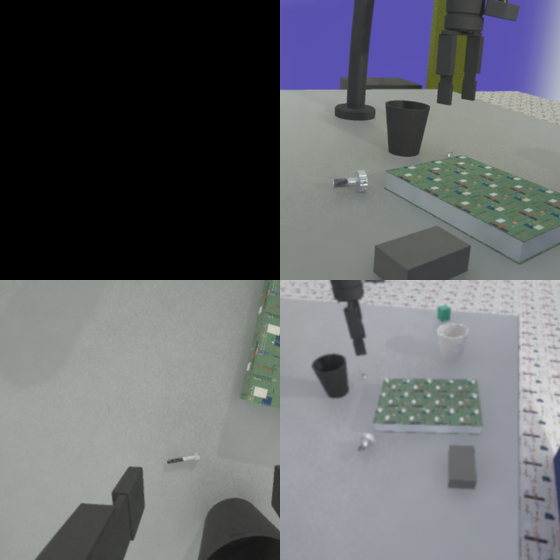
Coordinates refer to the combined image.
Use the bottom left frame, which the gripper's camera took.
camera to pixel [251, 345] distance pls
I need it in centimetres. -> 21.1 centimeters
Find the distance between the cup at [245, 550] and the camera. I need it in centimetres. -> 21.7 centimeters
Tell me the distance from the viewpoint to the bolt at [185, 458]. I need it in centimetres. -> 22.7 centimeters
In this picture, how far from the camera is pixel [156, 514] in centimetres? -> 24.3 centimeters
